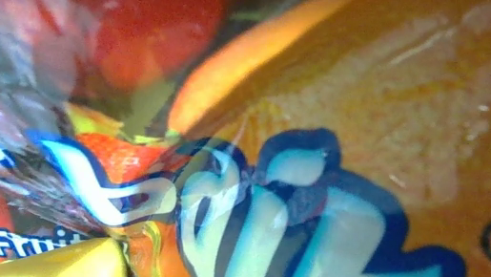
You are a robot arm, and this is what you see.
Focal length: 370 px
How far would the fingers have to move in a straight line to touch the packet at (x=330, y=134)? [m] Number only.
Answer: 0.048
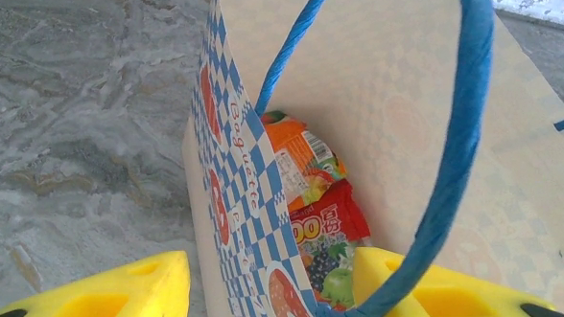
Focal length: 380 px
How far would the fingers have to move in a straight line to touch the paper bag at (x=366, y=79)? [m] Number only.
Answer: 0.267
